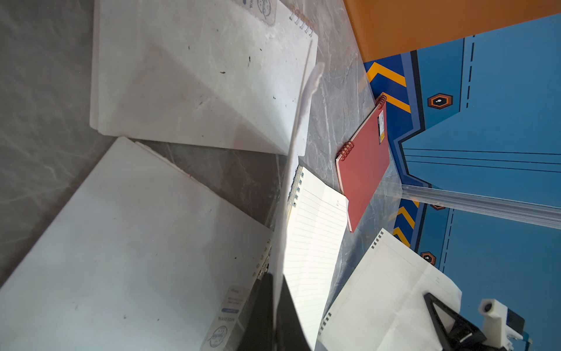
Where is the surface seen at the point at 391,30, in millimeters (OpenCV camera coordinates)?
(211, -238, 351)

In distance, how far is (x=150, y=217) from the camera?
151 millimetres

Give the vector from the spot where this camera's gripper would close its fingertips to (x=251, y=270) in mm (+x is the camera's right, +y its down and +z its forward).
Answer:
(-28, 57, 135)

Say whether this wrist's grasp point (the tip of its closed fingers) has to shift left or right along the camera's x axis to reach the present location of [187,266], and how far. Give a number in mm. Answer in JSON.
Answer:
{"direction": "left", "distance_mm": 78}

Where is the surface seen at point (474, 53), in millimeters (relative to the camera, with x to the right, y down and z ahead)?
(335, -187, 327)

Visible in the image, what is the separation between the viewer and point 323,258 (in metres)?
0.349

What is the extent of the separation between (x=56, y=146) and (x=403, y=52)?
0.498 metres

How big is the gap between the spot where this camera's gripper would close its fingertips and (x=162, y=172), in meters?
0.116

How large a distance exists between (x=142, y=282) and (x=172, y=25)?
0.598 ft

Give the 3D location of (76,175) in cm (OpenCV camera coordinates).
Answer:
(-12.2, 0.1, 12.1)

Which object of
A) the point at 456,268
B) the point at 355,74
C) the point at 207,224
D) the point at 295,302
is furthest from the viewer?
the point at 456,268

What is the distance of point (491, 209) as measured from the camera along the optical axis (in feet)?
2.074

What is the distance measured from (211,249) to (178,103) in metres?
0.126

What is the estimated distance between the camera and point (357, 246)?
1.548 feet

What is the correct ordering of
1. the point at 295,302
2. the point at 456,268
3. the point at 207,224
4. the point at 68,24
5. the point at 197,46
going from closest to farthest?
the point at 68,24
the point at 197,46
the point at 207,224
the point at 295,302
the point at 456,268

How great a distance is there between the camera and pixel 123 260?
5.58 inches

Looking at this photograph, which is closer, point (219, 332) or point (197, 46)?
point (197, 46)

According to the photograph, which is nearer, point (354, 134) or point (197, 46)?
point (197, 46)

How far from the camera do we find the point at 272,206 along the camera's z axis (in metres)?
0.247

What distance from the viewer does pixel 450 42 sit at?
1.080 ft

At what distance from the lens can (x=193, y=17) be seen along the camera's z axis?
5.98 inches

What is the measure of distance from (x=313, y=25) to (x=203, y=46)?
17.9cm

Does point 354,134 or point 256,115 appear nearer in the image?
point 256,115

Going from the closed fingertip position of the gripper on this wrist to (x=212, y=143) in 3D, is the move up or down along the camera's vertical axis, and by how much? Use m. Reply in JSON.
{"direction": "up", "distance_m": 0.075}

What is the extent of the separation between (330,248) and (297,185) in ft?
0.552

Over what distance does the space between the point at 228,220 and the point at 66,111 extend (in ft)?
0.456

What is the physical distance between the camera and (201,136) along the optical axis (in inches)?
6.54
